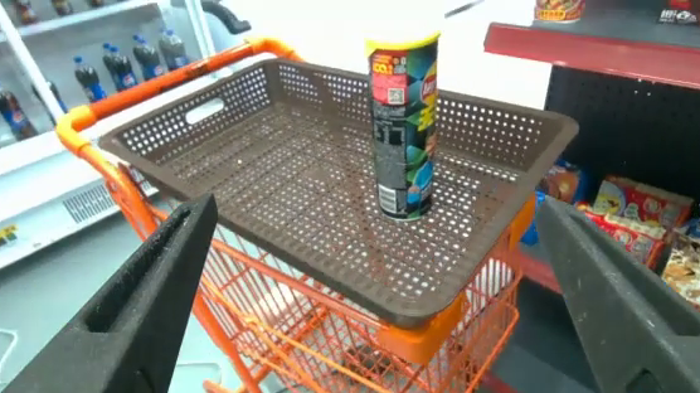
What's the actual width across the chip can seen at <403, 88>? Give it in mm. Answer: 62 millimeters
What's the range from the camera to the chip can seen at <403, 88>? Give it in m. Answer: 0.378 meters
